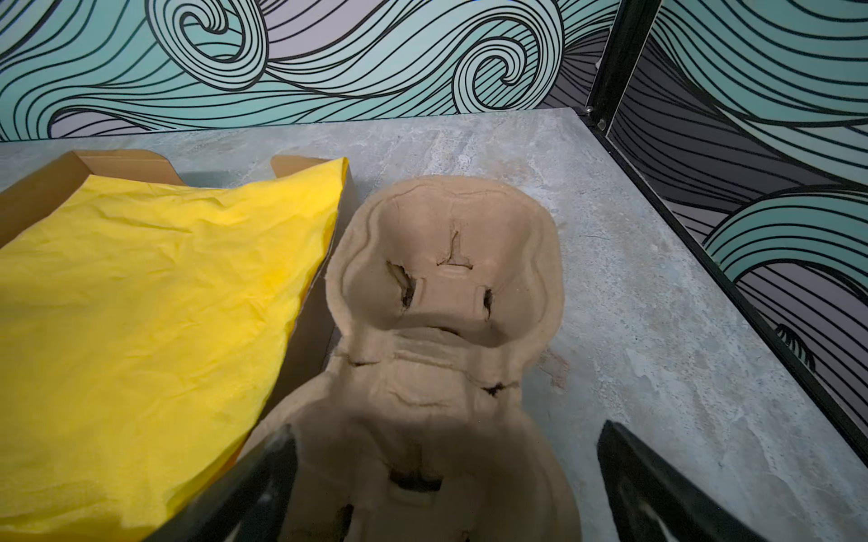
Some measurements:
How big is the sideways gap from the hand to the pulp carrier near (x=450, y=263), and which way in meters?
0.004 m to the right
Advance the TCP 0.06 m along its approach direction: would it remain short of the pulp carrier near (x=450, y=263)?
yes
